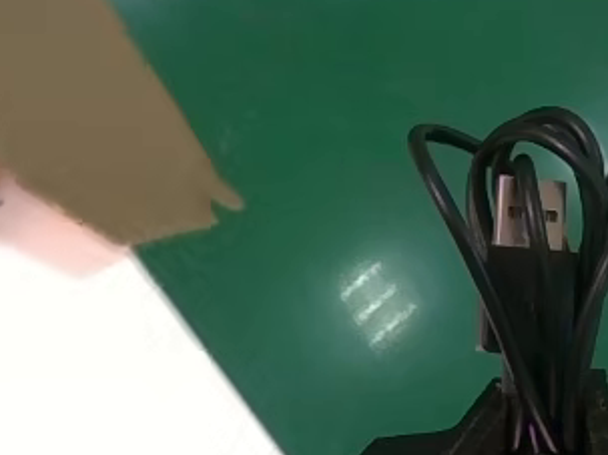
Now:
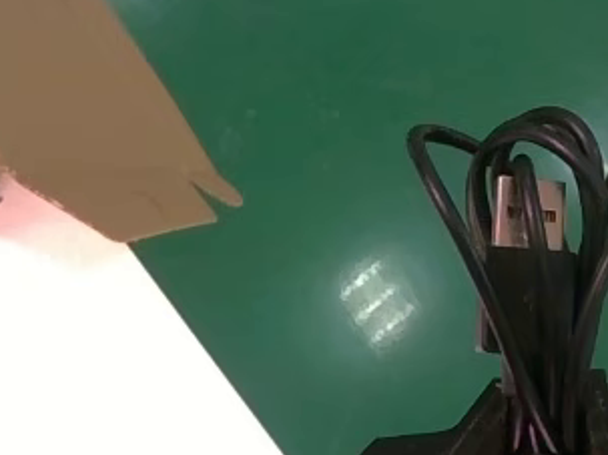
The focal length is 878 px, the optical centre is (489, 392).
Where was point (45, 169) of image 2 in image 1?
[47, 172]
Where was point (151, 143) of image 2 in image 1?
[152, 145]
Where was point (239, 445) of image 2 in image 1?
[239, 448]
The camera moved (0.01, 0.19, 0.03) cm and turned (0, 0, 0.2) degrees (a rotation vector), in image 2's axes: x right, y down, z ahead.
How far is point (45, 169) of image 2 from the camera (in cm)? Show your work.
Same point in image 1: (47, 172)
Lens distortion: small
Corrected for the turn = (47, 172) rotated by (0, 0, -0.2) degrees = (46, 174)
Parallax in y = 174 - 169 = 5 px, too small to triangulate
Estimated depth: about 42.5 cm
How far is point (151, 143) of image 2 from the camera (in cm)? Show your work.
Same point in image 1: (152, 145)
Lens distortion: small
Corrected for the turn = (152, 145) rotated by (0, 0, -0.2) degrees = (151, 146)
Parallax in y = 146 - 143 = 3 px, too small to triangulate
Estimated depth: about 51.9 cm
